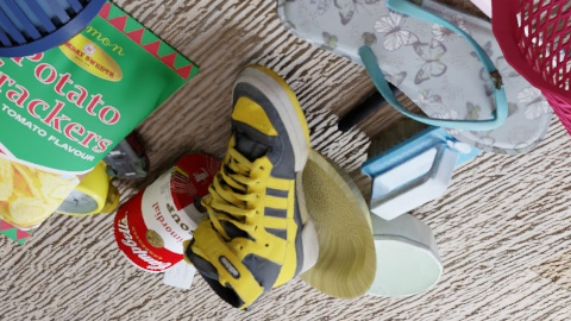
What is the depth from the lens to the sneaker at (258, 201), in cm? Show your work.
Edge pixels: (291, 89), (227, 303)
Physical span across the view ≈ 20.4 cm
Span in the image = √((291 - 227)² + (303 - 89)²) = 223 px
Focal length ≈ 1090 px
Distance from the camera = focal length × physical span / span in the image = 1090 × 20.4 / 223 = 99.7 cm
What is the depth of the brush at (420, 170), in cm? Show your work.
Edge pixels: (442, 128), (371, 211)
Physical span across the view ≈ 9.9 cm
Span in the image = √((442 - 371)² + (211 - 128)²) = 109 px
Distance from the camera = focal length × physical span / span in the image = 1090 × 9.9 / 109 = 99.0 cm
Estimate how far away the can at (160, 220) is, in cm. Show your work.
Edge pixels: (201, 153), (144, 270)
Physical span across the view ≈ 13.3 cm
Span in the image = √((201 - 144)² + (270 - 153)²) = 130 px
Distance from the camera = focal length × physical span / span in the image = 1090 × 13.3 / 130 = 111.5 cm
